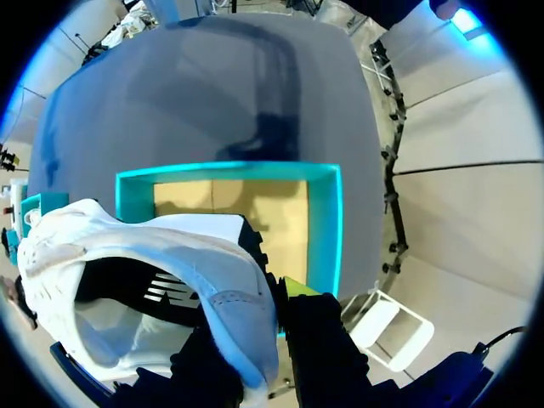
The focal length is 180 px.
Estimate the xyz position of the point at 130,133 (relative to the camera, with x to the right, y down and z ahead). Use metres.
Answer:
(-0.368, -0.196, 0.336)

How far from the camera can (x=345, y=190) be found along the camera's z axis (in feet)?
1.375

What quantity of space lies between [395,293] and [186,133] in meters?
1.813

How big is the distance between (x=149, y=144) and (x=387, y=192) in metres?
1.601

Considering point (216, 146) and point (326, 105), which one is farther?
point (326, 105)

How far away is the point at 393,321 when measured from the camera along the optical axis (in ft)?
3.187

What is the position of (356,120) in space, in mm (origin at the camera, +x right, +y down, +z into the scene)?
(240, -244, 416)

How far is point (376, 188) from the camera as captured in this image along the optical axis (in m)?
0.434

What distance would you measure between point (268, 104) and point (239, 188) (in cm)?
21.7

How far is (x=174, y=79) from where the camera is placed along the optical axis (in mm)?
343

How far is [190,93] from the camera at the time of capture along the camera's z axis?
1.161ft

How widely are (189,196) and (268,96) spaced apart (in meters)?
0.304

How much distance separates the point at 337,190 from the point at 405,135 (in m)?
1.529

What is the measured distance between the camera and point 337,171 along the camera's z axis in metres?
0.265

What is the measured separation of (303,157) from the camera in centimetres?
40.1

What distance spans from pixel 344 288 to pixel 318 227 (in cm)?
23.2

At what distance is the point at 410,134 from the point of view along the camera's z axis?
1.091 meters

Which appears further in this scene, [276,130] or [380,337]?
[380,337]

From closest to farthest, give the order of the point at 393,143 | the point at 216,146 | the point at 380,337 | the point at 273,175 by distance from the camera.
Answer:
the point at 273,175 < the point at 216,146 < the point at 380,337 < the point at 393,143

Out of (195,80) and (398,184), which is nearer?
(195,80)

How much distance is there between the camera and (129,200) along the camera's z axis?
0.250 m

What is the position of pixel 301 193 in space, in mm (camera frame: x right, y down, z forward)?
(70, -33, 401)

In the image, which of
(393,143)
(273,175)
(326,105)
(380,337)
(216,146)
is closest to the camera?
(273,175)
